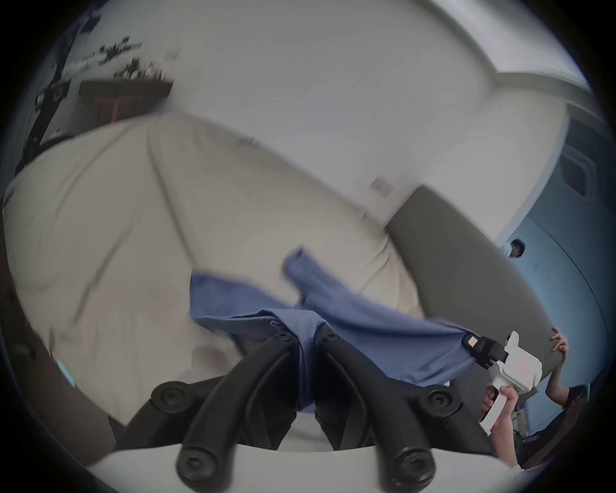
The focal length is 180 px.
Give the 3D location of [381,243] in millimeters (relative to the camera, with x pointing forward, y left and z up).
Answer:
(1213, -511, 26)

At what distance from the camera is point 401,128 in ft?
3.440

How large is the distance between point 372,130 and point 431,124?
1.645 feet

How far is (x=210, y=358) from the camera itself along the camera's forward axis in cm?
24.9

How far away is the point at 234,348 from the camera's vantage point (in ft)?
0.909

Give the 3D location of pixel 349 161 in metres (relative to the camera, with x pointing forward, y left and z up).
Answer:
(1.249, -0.311, 0.641)

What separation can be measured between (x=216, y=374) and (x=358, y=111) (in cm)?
149.4

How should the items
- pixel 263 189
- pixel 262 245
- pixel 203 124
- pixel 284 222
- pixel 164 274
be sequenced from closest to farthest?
pixel 164 274
pixel 262 245
pixel 284 222
pixel 263 189
pixel 203 124

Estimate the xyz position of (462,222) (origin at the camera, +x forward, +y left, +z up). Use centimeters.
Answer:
(77.5, -85.7, 13.9)

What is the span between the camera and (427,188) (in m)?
1.175

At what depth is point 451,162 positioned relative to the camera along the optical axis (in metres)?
1.054

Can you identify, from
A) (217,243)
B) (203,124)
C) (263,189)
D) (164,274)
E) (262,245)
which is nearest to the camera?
(164,274)

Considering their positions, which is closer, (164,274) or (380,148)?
(164,274)

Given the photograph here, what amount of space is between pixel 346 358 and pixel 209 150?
3.422ft

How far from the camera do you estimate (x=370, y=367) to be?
6.4cm

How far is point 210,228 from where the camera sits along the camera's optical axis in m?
0.452

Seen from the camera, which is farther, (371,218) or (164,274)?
(371,218)

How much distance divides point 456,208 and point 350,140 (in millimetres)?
863

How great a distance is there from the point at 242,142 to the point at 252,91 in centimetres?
40.9

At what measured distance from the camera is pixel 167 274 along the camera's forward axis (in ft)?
0.978

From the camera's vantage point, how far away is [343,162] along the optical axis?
1261 millimetres

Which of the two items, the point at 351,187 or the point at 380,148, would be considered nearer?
the point at 380,148

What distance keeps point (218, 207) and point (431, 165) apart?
1538mm
